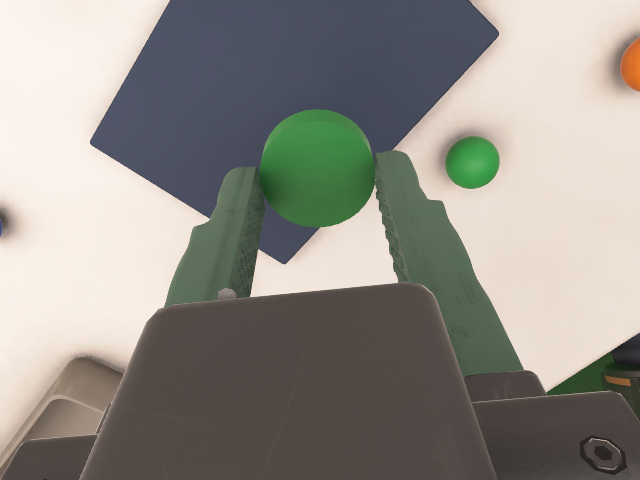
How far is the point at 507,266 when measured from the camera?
28.8cm

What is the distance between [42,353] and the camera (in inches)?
12.69

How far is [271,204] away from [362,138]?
0.04 m

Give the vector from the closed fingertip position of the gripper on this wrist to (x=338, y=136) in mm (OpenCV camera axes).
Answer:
(7, -13, -11)

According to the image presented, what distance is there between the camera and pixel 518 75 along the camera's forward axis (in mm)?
227

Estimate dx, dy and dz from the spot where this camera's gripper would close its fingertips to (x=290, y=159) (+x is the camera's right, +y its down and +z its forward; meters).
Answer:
(-0.009, -0.006, -0.006)

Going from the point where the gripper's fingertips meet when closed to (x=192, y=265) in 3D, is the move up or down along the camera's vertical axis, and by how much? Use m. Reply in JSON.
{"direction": "down", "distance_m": 0.027}

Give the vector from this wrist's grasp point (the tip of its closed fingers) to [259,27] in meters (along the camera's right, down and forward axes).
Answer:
(-0.026, -0.071, 0.039)

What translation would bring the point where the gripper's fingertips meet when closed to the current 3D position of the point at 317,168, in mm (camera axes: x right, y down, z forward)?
(0, -4, -5)

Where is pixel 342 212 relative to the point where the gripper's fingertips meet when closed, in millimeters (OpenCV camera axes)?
(9, 11, 5)

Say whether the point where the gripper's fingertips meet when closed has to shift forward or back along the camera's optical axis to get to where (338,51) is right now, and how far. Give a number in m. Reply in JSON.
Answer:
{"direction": "forward", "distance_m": 0.045}

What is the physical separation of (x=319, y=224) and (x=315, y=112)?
0.04 meters

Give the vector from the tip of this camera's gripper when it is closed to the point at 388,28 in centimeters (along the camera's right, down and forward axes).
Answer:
(3.0, -7.1, 4.0)

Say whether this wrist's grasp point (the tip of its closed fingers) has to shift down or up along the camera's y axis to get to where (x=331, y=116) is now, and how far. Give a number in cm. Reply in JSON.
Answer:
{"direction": "up", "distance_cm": 2.1}

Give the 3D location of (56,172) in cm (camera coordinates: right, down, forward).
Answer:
(-13.8, -3.5, 25.1)

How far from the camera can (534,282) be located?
0.29 meters

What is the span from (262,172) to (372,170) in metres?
0.04

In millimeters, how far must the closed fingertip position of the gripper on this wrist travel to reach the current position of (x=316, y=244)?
113

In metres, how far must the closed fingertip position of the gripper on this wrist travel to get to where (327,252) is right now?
0.12

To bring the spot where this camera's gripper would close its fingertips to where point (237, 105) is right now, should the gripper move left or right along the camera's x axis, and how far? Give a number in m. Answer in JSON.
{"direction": "left", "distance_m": 0.038}
